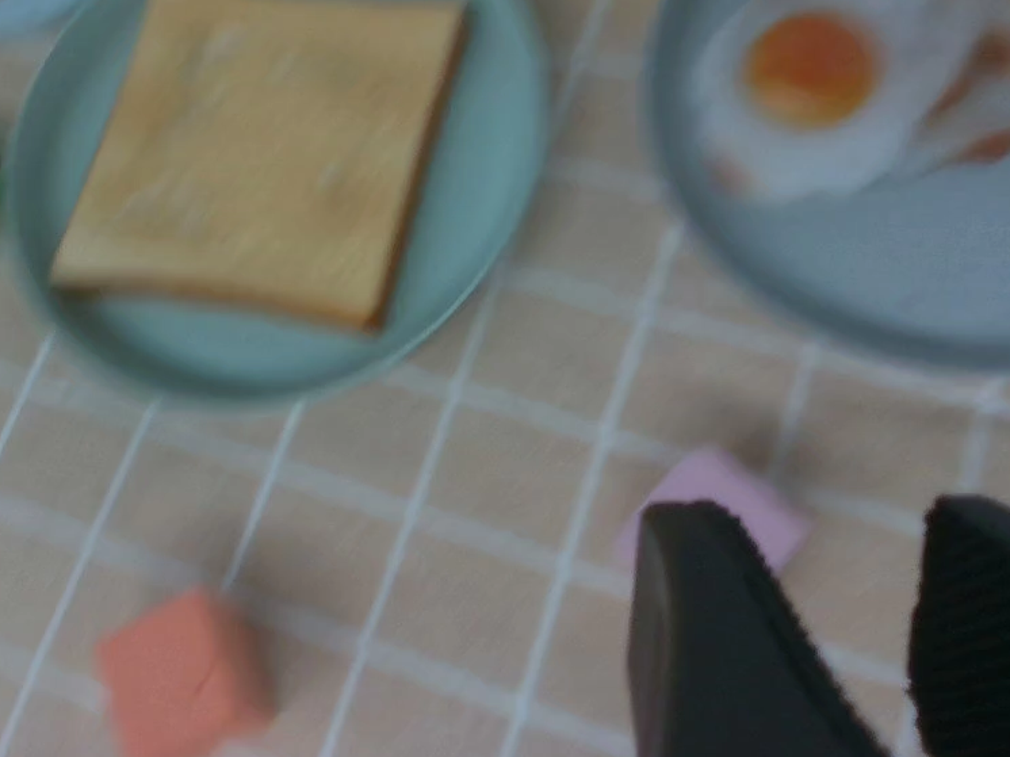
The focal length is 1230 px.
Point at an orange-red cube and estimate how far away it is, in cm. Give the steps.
Pixel: (180, 666)
Opposite edges: (108, 709), (257, 651)
Apparent size = √((257 − 108)² + (709 − 651)²) = 160 px
True size ≈ 4.5 cm
Depth = focal length × true size ÷ apparent size = 1230 × 4.5 ÷ 160 = 34.6 cm
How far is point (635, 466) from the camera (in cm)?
36.1
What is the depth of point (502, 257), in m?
0.395
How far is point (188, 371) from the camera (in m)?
0.407
